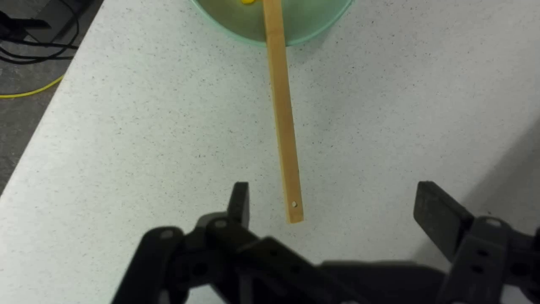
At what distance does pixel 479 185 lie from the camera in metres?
0.529

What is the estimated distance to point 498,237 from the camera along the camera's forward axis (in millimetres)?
105

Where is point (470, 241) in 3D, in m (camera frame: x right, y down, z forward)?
(0.062, 0.028, 0.097)

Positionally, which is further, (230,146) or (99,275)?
(99,275)

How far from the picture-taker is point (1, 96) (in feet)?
3.775

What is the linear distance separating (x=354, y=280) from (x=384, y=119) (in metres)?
0.386

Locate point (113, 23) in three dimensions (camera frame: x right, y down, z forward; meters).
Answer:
(-0.162, -0.134, 0.319)

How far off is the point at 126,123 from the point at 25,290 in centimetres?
27.3

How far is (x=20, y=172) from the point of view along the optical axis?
1.159ft

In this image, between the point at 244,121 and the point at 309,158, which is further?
the point at 309,158

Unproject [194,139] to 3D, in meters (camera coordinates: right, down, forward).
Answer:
(-0.096, -0.017, 0.387)

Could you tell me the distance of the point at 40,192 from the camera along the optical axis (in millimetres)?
367

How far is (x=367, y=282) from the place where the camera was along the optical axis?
88mm

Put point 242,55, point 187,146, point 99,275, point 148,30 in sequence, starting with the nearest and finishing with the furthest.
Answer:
point 148,30 → point 242,55 → point 187,146 → point 99,275

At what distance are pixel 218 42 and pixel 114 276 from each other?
350mm

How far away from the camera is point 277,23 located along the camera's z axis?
0.267 metres

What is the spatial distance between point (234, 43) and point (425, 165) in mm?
346

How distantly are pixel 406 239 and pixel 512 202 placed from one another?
0.178 meters

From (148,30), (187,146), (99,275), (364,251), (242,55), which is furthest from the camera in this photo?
(364,251)

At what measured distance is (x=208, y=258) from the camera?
11.4 centimetres

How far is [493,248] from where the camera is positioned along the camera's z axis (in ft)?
0.306

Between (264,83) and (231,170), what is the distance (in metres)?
0.123

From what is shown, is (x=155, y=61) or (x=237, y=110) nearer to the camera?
(x=155, y=61)
